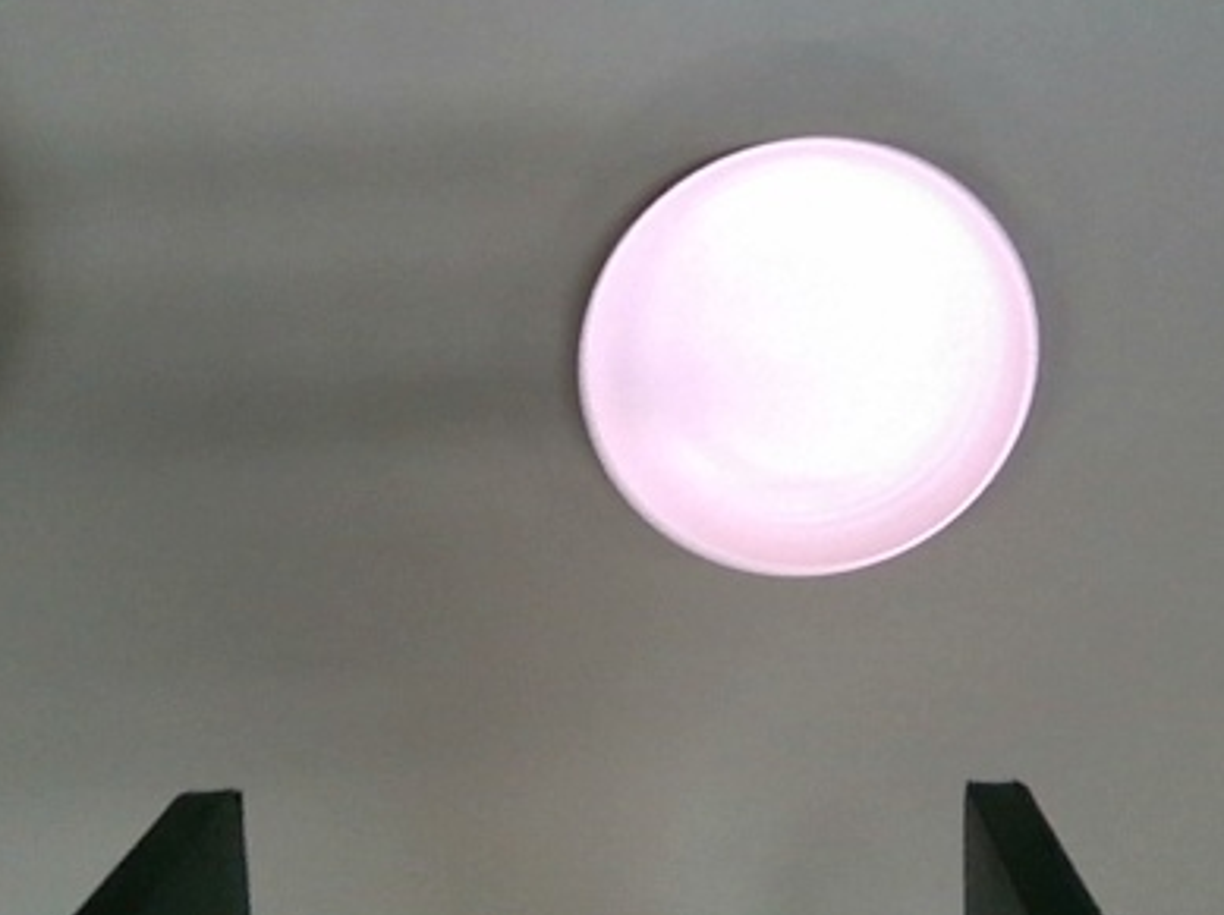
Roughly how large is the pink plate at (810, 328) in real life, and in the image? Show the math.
Physical span ≈ 19.9 cm
Edge pixels: (647, 518), (970, 195)
Span in pixels = √((970 - 647)² + (518 - 195)²) = 457 px
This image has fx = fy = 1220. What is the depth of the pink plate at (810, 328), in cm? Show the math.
Depth = focal length × physical span / span in pixels = 1220 × 19.9 / 457 = 53.1 cm
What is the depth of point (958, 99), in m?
0.517
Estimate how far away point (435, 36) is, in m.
0.504
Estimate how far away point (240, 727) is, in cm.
59.6
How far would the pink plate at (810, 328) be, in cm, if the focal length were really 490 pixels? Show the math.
Depth = focal length × physical span / span in pixels = 490 × 19.9 / 457 = 21.3 cm
